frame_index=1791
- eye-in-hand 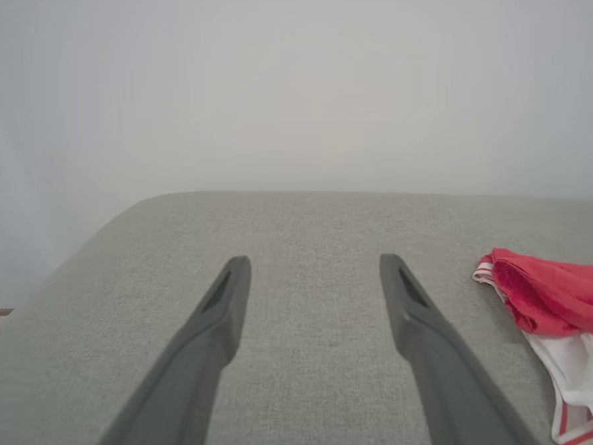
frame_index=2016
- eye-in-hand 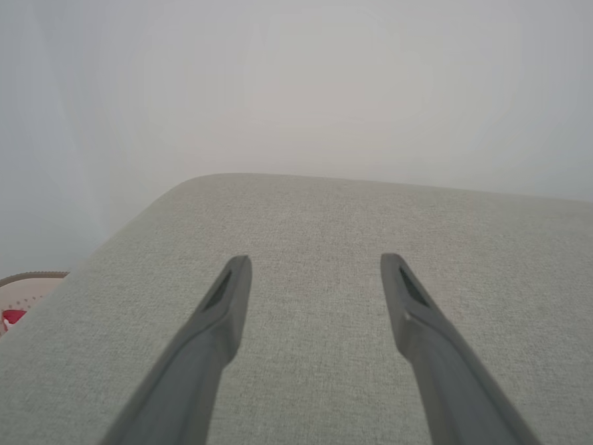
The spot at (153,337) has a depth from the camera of 26.0cm.
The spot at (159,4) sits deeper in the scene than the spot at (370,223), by 21.5cm.
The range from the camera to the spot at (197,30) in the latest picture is 60.7cm.
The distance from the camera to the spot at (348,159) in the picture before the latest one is 65.9cm.
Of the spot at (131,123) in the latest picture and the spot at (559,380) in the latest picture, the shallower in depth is the spot at (559,380) in the latest picture.
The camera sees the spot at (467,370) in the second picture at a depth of 6.5cm.
